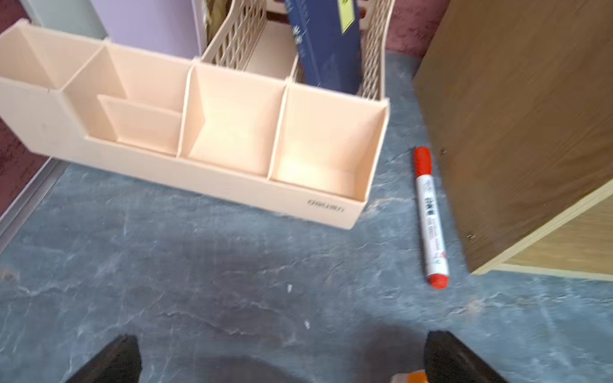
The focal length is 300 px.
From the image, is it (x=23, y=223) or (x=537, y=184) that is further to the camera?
(x=23, y=223)

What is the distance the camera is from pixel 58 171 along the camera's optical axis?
27.4 centimetres

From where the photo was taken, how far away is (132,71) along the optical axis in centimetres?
25.4

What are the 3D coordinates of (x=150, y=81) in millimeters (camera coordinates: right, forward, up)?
(-143, 260, 95)

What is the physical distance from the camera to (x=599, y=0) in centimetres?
18.9

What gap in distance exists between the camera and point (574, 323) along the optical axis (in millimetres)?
276

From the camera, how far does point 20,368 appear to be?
0.192m

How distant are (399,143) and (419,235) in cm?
11.4

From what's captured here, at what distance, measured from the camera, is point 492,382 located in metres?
0.076

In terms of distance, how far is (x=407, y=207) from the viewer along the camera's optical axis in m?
0.314

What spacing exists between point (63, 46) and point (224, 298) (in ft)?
0.812

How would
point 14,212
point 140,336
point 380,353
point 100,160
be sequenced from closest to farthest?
point 140,336
point 380,353
point 100,160
point 14,212

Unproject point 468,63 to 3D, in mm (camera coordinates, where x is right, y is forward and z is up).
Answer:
(164, 317, 124)

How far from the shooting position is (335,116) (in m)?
0.260

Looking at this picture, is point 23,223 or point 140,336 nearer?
point 140,336

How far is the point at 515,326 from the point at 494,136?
148 mm

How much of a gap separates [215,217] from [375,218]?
154mm

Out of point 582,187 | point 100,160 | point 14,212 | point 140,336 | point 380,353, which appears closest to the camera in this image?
point 582,187

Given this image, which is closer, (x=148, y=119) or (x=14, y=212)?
(x=148, y=119)

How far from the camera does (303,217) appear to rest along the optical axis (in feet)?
0.923

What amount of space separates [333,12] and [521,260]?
27.5 centimetres

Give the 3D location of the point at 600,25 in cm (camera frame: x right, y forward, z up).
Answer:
(17.1, 18.6, 9.2)

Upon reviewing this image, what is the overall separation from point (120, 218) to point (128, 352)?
208 mm
